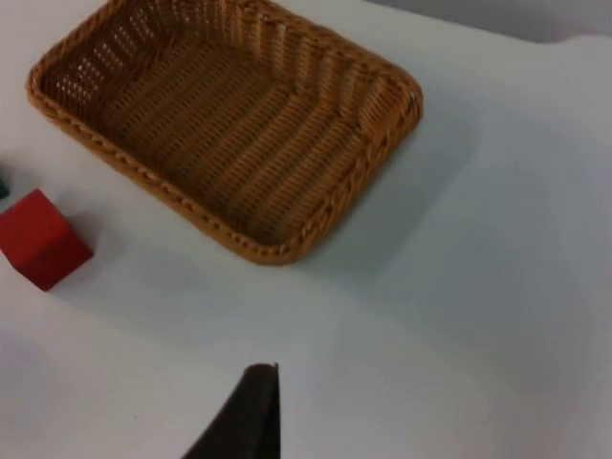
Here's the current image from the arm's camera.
depth of point [335, 42] (cm) = 47.6
Euclidean the red cube at [41, 240]–the basket at [278, 251] (cm) = 18.2
the red cube at [41, 240] distance to camera (cm) = 43.6
3D distance between point [384, 137] and point [509, 397] (cm) = 20.4
farther item, the basket at [278, 251] vs point [540, 204] = point [540, 204]
